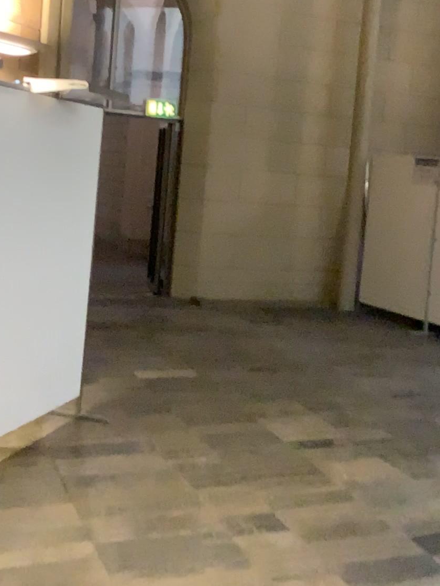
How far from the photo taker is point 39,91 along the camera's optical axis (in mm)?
4237

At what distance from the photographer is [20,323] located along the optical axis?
4.45 metres

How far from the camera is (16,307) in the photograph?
173 inches

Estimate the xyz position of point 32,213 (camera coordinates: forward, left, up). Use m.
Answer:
(4.40, 0.99, 0.42)

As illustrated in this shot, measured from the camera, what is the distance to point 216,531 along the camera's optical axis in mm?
3888

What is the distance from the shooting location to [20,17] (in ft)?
14.5

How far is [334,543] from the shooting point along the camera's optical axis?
3.85m

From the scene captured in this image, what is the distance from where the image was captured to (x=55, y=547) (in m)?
3.63

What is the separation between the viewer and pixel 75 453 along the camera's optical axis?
4737 mm

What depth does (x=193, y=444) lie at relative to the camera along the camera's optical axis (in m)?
5.00
